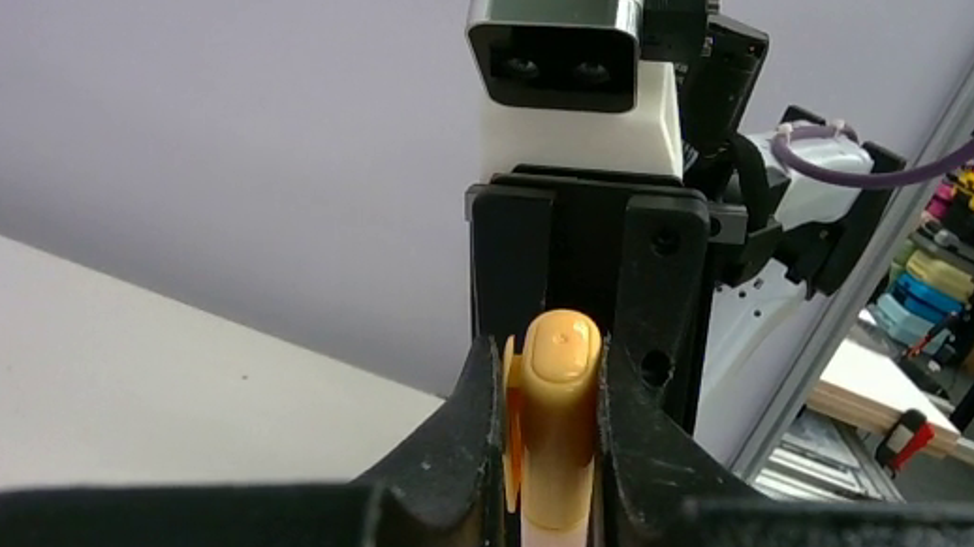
The gap from the gripper tips to the orange cap at pixel (561, 410) is around 0.023 meters.
